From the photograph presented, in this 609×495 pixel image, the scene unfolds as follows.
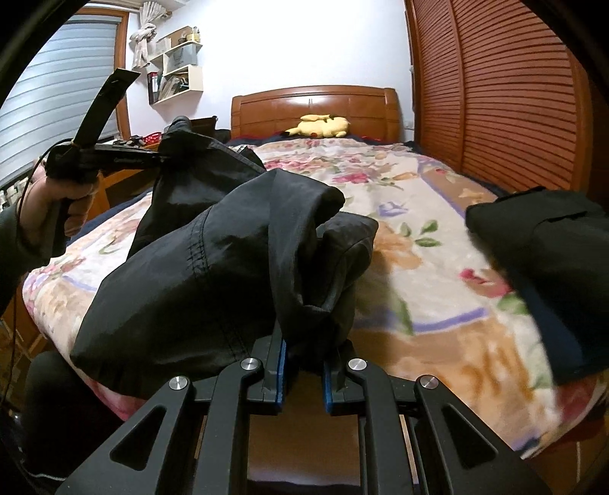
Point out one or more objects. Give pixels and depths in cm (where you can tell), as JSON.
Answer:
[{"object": "headboard", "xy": [316, 104], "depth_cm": 162.6}, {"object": "yellow plush toy", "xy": [321, 125]}, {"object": "dark folded garment", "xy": [552, 243]}]

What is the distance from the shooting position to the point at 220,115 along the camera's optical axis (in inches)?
69.02

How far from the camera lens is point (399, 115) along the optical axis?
1587 mm

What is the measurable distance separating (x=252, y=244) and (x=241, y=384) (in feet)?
0.22

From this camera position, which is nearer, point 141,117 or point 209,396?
point 209,396

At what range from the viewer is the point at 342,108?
1610mm

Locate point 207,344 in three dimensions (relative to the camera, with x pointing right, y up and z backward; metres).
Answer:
(-0.052, -0.052, -0.116)

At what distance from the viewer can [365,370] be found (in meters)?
0.07

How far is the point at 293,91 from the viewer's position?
1.61 m

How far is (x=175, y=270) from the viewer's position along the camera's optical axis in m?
0.12

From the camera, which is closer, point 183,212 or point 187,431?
point 187,431

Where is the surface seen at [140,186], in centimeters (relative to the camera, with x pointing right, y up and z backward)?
(-110.3, 43.5, -132.3)

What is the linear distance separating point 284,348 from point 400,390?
48mm

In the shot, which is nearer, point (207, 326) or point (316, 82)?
point (207, 326)

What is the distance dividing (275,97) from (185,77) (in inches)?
32.71

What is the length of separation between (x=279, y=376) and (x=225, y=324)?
5.5 centimetres

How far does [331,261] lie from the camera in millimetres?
104

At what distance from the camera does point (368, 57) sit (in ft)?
4.62
